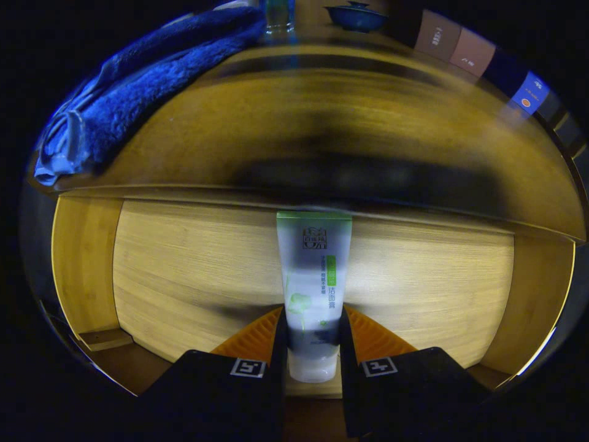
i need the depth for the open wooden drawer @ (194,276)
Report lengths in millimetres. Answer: 157 millimetres.
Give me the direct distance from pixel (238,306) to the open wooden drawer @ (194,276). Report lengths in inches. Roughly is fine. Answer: 2 inches.
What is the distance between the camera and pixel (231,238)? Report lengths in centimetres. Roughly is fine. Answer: 15 centimetres.
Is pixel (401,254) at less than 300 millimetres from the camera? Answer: Yes.
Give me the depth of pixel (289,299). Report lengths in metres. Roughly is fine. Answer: 0.11 metres.
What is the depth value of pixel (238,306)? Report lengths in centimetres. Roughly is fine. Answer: 15 centimetres.
